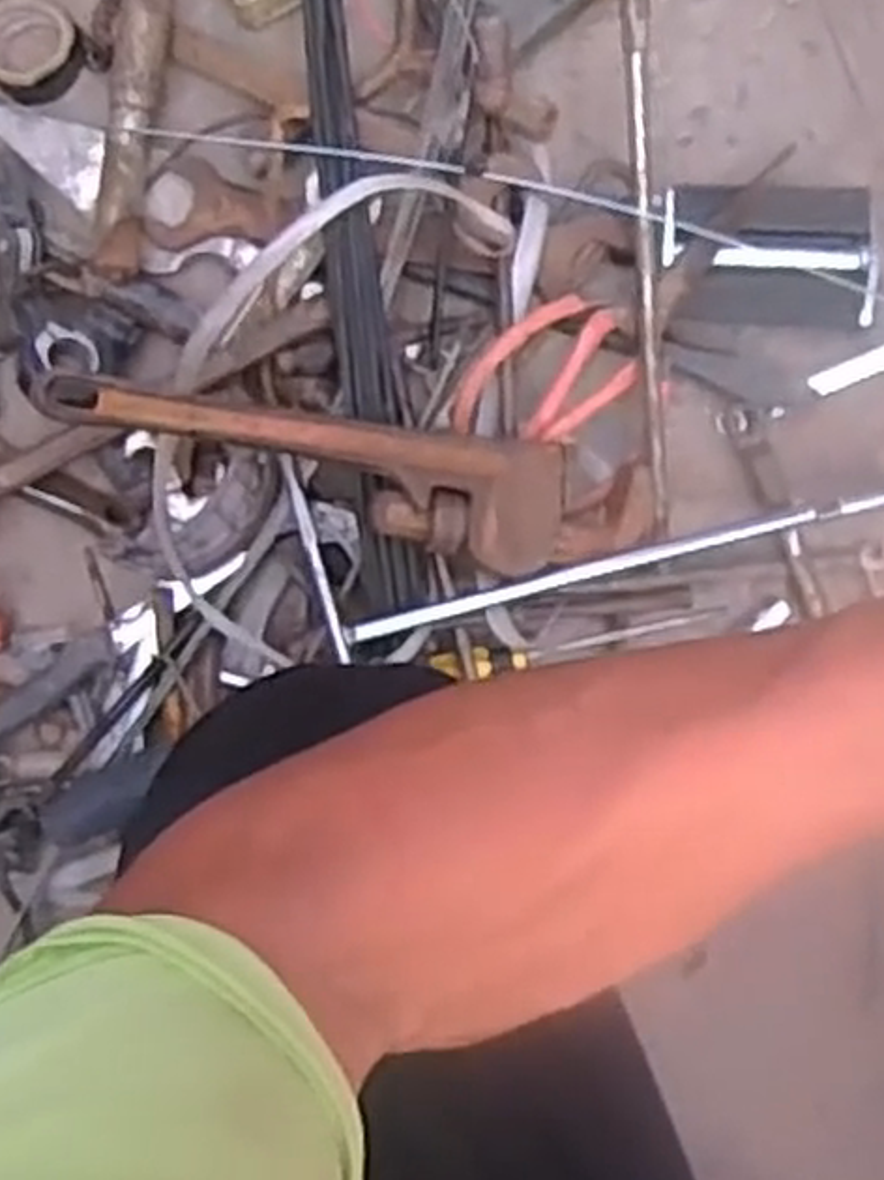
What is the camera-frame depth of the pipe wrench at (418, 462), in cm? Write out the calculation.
Edges: (36, 407), (648, 494)
Actual size across the line of sight ≈ 28.1 cm
Apparent size = √((648 − 36)² + (494 − 407)²) = 618 px
Focal length ≈ 1400 px
Distance = focal length × actual size ÷ apparent size = 1400 × 28.1 ÷ 618 = 63.7 cm
